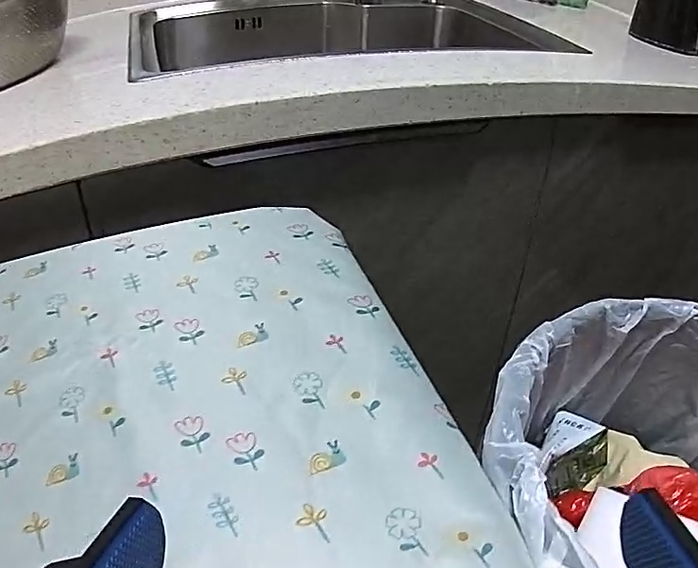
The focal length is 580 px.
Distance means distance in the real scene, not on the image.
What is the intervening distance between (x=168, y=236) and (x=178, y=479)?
219 millimetres

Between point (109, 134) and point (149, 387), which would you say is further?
point (109, 134)

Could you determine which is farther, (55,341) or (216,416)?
(55,341)

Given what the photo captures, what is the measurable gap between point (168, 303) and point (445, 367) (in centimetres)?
52.3

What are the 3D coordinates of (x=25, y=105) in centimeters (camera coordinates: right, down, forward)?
(-33.2, -18.7, 51.0)

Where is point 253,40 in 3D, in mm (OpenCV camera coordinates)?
(-162, -407, 905)

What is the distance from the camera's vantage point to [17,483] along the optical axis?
256 mm

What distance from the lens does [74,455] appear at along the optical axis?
0.892ft

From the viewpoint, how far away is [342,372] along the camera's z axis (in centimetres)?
32.1

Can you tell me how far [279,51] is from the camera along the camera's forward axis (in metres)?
0.927

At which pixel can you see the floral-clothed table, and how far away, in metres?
[104, 434], 0.284 metres

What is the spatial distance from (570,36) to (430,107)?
0.383m

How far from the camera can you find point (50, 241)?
0.488m

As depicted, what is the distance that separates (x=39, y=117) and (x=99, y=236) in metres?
0.130

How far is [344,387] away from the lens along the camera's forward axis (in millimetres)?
313

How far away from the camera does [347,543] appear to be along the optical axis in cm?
23.8

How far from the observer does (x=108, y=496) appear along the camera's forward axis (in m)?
0.254

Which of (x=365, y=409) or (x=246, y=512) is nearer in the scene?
(x=246, y=512)
